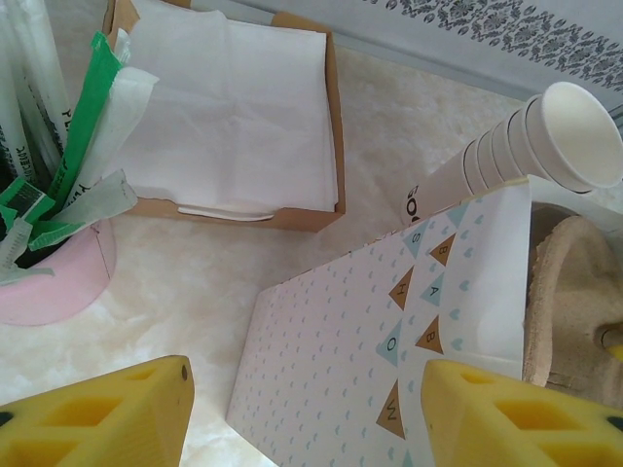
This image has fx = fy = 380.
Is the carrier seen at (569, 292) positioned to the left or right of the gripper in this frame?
right

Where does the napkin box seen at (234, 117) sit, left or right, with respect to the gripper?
left

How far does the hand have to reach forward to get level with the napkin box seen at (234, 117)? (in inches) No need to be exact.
11 in

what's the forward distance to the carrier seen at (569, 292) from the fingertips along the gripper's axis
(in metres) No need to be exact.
0.06 m

